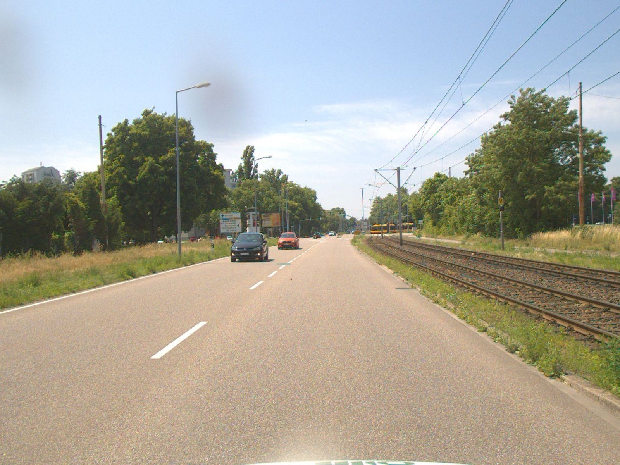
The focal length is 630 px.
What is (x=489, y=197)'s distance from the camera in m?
61.4

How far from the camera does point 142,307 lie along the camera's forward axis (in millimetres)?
13348

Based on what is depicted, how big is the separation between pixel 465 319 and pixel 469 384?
463 centimetres

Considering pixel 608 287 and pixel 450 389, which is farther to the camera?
pixel 608 287

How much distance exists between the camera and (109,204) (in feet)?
184

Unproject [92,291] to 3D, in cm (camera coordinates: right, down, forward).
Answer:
(-591, 153, 1724)

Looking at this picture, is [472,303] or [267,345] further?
[472,303]

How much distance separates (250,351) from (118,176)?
73080mm

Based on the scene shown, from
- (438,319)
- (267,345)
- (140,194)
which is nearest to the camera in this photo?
(267,345)

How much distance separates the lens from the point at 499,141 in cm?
5297

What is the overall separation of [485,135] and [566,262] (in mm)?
44518

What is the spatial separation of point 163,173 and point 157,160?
7.84ft

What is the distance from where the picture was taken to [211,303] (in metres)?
13.6

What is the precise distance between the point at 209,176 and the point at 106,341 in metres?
66.4

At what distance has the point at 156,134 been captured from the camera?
71650mm

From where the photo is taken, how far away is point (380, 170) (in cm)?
6150

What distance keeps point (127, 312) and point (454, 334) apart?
6.50 meters

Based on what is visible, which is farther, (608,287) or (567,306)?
(608,287)

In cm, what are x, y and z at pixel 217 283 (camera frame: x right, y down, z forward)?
(-280, 149, 1912)

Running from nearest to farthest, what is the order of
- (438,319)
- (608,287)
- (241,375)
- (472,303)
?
(241,375) < (438,319) < (472,303) < (608,287)

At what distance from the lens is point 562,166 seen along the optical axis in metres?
51.7

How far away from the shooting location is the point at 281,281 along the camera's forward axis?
64.2 feet

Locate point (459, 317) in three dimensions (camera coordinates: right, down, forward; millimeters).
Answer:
(2696, 1460, 11208)
